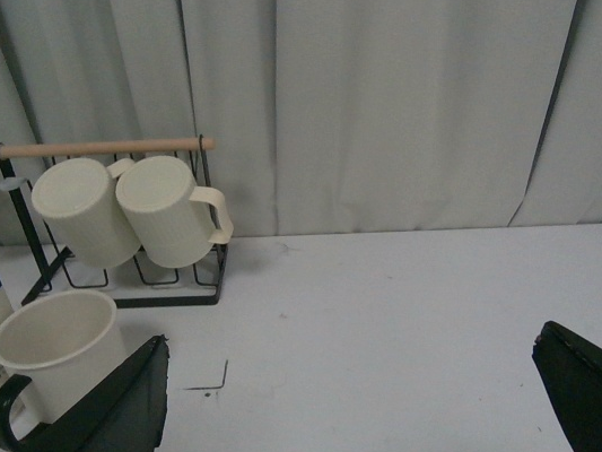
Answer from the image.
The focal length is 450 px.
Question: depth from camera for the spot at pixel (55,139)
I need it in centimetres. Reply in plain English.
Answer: The distance between the lens and the spot at pixel (55,139) is 55.0 cm.

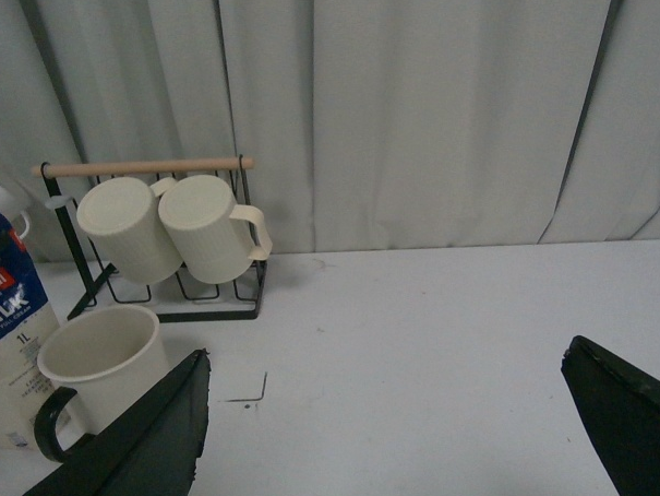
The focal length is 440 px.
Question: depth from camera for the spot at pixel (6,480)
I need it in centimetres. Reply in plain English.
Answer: The distance between the lens and the spot at pixel (6,480) is 35.2 cm.

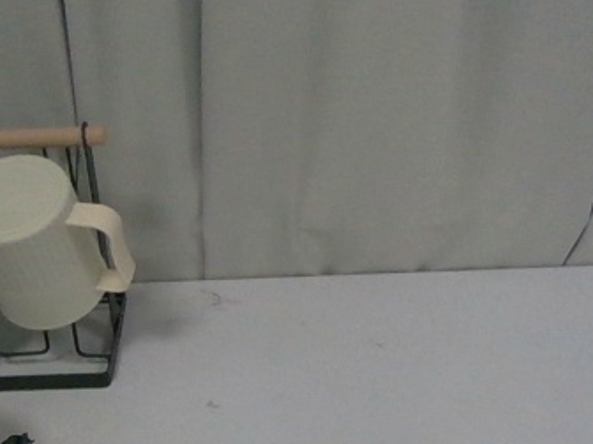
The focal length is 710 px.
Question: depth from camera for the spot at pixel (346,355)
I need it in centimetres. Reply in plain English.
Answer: The distance between the lens and the spot at pixel (346,355) is 54.7 cm.

